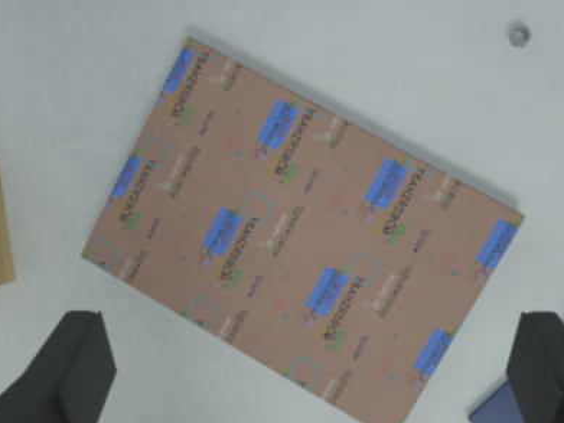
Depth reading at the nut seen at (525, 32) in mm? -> 281 mm
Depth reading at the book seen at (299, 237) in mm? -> 302 mm
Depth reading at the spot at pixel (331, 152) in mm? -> 296 mm
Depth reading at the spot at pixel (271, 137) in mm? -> 301 mm
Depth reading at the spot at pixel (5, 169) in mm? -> 347 mm
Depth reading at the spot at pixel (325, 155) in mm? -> 296 mm
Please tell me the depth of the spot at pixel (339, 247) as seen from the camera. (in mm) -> 298 mm
